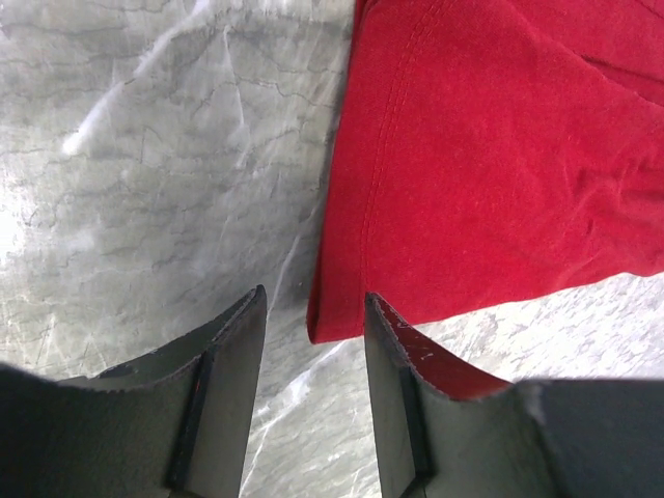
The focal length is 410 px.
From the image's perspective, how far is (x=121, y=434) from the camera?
5.3 cm

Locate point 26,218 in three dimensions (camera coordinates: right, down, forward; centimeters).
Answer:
(-8.5, -0.9, 11.2)

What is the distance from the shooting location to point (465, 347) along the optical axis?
9.32 inches

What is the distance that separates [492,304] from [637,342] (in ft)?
0.81

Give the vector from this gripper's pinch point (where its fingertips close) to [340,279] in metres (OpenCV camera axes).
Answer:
(0.010, -0.006, 0.017)

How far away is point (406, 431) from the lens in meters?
0.07

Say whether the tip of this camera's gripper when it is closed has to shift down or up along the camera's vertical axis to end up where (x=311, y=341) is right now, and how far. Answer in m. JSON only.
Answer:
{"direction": "down", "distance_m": 0.020}

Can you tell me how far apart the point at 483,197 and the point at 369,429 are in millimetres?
138

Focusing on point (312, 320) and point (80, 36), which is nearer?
point (80, 36)

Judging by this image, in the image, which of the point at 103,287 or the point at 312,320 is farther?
the point at 312,320

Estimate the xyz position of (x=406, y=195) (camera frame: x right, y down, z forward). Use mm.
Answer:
(31, -23, 166)

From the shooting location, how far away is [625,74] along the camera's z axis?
0.20 meters

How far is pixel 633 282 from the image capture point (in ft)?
1.02

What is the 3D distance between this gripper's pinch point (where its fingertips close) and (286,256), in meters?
0.02

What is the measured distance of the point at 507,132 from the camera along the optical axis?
0.574ft

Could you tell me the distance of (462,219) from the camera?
0.18 metres

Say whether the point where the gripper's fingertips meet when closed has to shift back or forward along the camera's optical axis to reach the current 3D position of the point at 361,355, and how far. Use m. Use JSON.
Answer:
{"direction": "forward", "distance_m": 0.048}

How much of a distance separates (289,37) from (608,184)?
185 mm

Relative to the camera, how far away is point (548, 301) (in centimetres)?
26.1

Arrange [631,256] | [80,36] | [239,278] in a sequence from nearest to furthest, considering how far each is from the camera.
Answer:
1. [80,36]
2. [239,278]
3. [631,256]

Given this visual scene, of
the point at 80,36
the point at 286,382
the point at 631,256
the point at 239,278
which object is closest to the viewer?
the point at 80,36

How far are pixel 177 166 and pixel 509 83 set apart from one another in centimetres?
13.6

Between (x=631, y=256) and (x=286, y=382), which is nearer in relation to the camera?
(x=286, y=382)

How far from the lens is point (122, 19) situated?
0.345 feet

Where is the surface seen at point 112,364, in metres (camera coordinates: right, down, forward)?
(-0.076, 0.039, 0.140)

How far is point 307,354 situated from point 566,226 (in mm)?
148

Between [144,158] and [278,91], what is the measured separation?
0.05 meters
